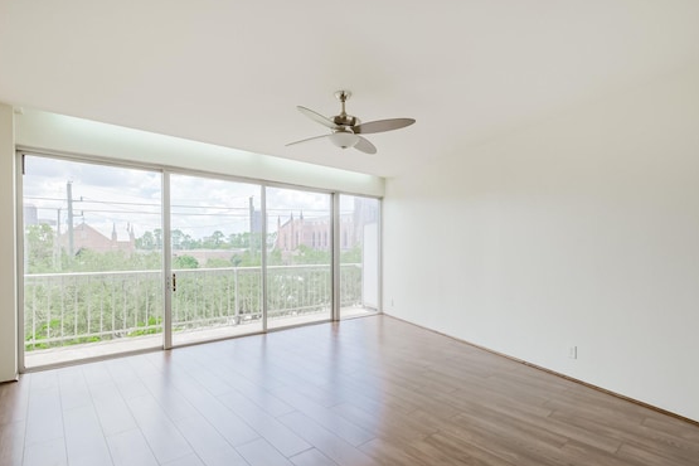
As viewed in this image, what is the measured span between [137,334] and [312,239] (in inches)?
108

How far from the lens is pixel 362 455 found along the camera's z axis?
6.89 feet

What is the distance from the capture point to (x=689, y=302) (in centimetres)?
262

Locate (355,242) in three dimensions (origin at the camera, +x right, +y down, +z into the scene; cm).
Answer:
(11, 18, 639)

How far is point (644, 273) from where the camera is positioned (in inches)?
113

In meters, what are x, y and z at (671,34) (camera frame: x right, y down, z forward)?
(2.00, -1.23, 2.26)

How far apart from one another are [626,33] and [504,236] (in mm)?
2277

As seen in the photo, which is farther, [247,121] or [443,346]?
[443,346]

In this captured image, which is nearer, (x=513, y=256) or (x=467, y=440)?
(x=467, y=440)

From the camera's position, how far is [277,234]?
5.27 metres

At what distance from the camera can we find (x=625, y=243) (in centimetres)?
301

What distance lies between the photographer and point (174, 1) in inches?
73.4

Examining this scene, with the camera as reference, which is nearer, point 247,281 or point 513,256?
point 513,256

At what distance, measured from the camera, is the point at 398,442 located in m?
2.24

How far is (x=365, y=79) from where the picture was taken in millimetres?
2663

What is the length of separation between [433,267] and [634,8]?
11.8ft

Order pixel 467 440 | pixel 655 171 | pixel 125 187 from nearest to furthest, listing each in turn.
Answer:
1. pixel 467 440
2. pixel 655 171
3. pixel 125 187

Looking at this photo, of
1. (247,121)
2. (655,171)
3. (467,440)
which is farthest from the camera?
(247,121)

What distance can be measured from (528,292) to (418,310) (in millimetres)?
1884

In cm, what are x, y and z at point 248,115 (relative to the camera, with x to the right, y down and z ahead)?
(-94, -109, 332)

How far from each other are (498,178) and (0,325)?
5157mm

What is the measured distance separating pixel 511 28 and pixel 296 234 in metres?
4.05

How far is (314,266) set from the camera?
5.84m
